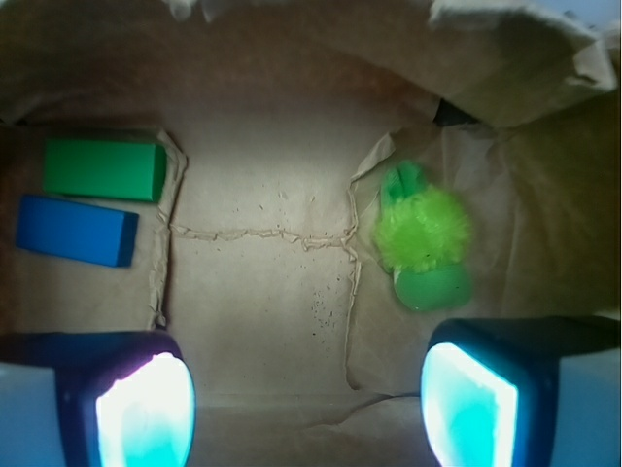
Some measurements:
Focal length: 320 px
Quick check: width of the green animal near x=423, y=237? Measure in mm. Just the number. 47
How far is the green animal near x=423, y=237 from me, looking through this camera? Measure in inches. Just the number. 6
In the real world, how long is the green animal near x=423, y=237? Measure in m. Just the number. 0.08
